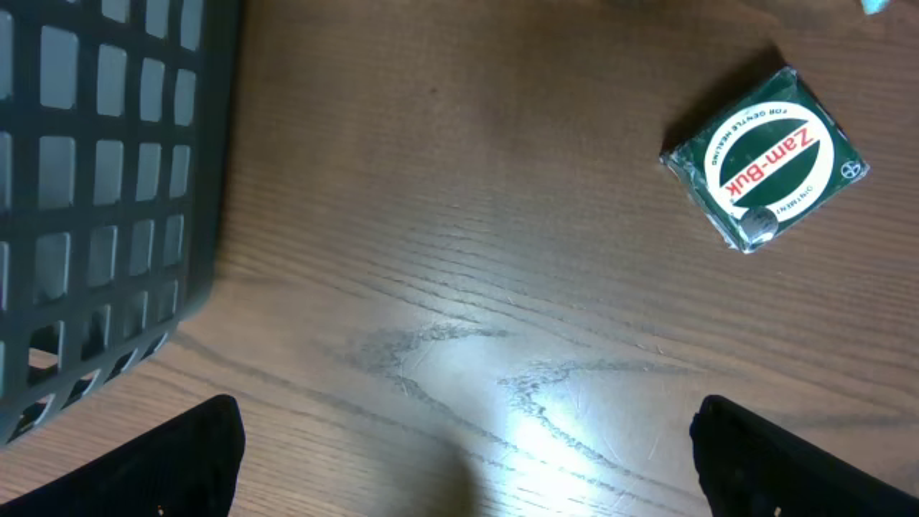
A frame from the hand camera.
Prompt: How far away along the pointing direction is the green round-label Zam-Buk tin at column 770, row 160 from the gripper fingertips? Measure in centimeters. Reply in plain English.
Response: Along where the gripper points, the separation between its tips and the green round-label Zam-Buk tin at column 770, row 160 is 14.3 cm.

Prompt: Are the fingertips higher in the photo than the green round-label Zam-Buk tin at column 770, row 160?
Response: No.

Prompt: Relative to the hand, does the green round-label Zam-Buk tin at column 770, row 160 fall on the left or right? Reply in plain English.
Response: From the hand's current position, the green round-label Zam-Buk tin at column 770, row 160 is to the right.

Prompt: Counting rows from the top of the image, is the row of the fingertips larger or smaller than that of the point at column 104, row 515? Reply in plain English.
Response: The row number is smaller for the fingertips.

